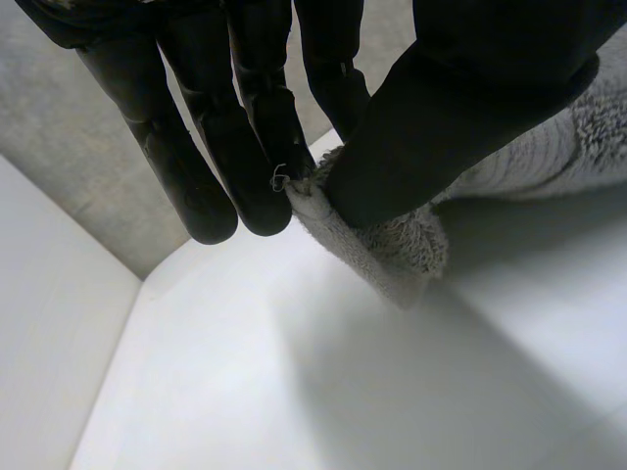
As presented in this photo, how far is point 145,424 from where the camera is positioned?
0.937 feet

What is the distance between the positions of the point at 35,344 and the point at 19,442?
9.6 cm

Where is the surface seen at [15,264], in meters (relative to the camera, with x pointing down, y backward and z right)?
(0.028, -0.397, -0.312)

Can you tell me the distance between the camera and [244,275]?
0.379 metres

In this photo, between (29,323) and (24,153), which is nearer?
(29,323)

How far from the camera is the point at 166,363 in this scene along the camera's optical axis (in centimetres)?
34.1

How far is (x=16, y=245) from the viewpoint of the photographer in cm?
41.6

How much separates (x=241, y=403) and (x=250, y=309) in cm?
9.4

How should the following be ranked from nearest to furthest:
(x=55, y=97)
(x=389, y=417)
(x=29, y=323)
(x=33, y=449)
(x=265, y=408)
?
1. (x=389, y=417)
2. (x=265, y=408)
3. (x=33, y=449)
4. (x=29, y=323)
5. (x=55, y=97)

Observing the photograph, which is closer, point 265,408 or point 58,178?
point 265,408

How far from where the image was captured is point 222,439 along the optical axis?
0.738ft

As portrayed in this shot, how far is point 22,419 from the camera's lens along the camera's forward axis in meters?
0.295

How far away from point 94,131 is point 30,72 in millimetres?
98

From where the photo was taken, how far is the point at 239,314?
1.071ft

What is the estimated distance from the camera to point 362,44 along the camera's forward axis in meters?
0.580

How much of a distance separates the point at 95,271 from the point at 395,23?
1.852 feet

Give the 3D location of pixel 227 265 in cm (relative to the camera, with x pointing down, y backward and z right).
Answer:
(3.1, -42.9, -9.7)

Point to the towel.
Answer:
(392, 246)
